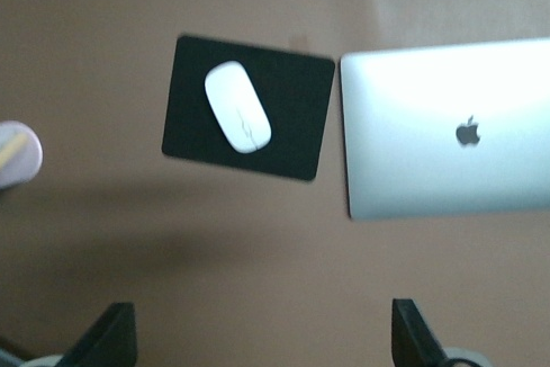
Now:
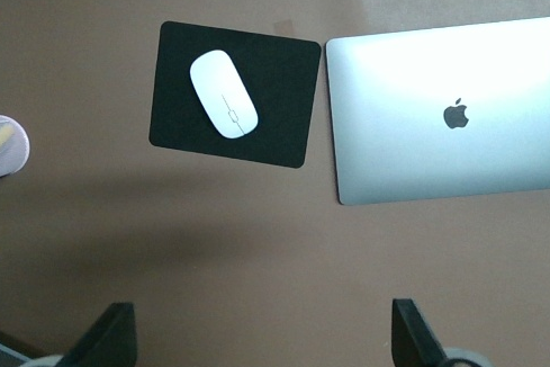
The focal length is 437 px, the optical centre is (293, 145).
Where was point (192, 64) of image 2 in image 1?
[207, 77]
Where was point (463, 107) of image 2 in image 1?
[475, 126]
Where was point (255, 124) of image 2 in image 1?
[268, 138]
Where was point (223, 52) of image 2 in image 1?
[238, 65]
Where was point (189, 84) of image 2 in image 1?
[204, 97]
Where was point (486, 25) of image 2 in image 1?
[499, 44]
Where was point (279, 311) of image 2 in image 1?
[287, 325]
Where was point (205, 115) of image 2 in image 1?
[218, 127]
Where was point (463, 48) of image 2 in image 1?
[476, 67]
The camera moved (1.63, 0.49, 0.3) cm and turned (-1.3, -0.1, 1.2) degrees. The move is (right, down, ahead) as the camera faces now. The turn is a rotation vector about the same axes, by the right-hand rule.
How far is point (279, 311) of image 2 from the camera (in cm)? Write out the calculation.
In image 1: (287, 325)
Lens distortion: small
With the camera's turn undone = (287, 325) rotated by (1.3, 0.1, -1.2) degrees = (291, 314)
Disparity in x = 291 − 279 = 12 px
Pixels from centre = 291 − 293 = -2 px
Depth = (focal length × move right − pixels from centre × move ahead) ÷ disparity = (437 × 1.63 − (-2) × 0.3) ÷ 12 = (712.31 − (-0.6)) ÷ 12 = 712.91 ÷ 12 = 59.4 cm
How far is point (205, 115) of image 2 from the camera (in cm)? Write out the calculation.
In image 1: (218, 127)
Lens distortion: small
With the camera's turn undone = (218, 127) rotated by (1.3, 0.1, -1.2) degrees = (218, 119)
Disparity in x = 218 − 205 = 13 px
Pixels from centre = 218 − 293 = -75 px
Depth = (focal length × move right − pixels from centre × move ahead) ÷ disparity = (437 × 1.63 − (-75) × 0.3) ÷ 13 = (712.31 − (-22.5)) ÷ 13 = 734.81 ÷ 13 = 56.5 cm
